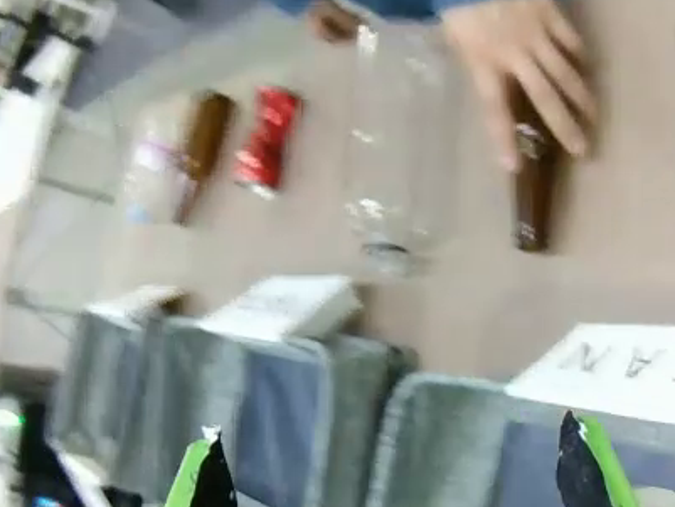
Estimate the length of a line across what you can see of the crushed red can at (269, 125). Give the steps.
True span ≈ 12.9 cm
Endpoints: (252, 190), (280, 88)
Apparent span = √((280 − 252)² + (190 − 88)²) = 106 px
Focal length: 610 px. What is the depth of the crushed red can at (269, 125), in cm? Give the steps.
Depth = focal length × true span / apparent span = 610 × 12.9 / 106 = 74.2 cm
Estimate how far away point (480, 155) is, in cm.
52.3
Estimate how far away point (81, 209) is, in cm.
296.6
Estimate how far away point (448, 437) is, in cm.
44.6
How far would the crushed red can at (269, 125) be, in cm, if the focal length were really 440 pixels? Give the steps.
Depth = focal length × true span / apparent span = 440 × 12.9 / 106 = 53.5 cm
